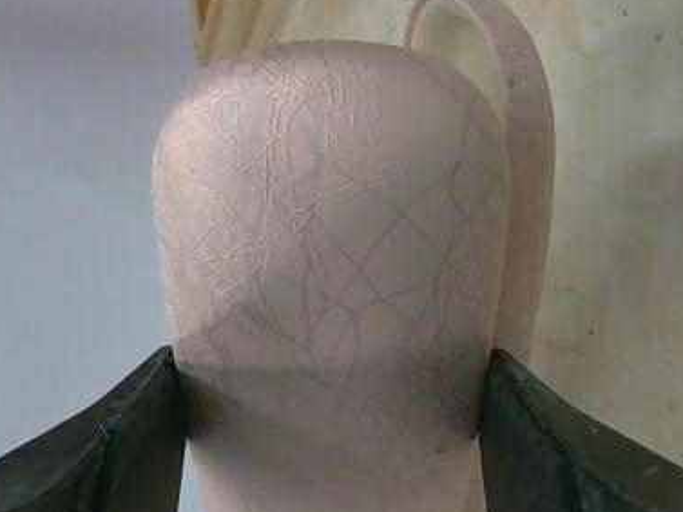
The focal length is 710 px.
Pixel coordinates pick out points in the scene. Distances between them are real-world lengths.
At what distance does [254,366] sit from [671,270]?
0.432 ft

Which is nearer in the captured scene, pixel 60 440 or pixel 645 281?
pixel 60 440

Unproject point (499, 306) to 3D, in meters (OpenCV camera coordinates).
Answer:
(0.030, 0.010, 0.136)

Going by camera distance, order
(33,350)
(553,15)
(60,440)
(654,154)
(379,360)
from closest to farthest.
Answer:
(60,440), (379,360), (654,154), (553,15), (33,350)

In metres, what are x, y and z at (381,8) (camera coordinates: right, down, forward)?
(0.020, -0.127, 0.366)

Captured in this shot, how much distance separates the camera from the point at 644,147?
8.10 inches

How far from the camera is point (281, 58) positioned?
106 mm

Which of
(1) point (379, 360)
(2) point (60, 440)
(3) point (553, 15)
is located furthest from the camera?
(3) point (553, 15)

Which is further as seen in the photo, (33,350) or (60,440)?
(33,350)

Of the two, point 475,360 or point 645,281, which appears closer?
point 475,360

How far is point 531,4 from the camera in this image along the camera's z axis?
0.25m

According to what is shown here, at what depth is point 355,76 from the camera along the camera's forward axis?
0.10 m

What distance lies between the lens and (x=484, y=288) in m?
0.12

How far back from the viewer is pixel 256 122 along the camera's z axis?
105mm

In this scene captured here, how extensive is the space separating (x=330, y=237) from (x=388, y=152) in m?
0.02

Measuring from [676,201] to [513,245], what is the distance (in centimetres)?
8.7

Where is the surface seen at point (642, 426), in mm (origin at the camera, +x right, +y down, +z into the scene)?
(88, 50, 206)

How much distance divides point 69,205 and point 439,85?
0.61 metres

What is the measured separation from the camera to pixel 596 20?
223 mm

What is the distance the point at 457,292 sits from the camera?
0.384 feet

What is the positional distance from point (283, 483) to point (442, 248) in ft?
0.18

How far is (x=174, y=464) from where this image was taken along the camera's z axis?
0.418 ft

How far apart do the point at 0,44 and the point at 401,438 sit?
64.9cm
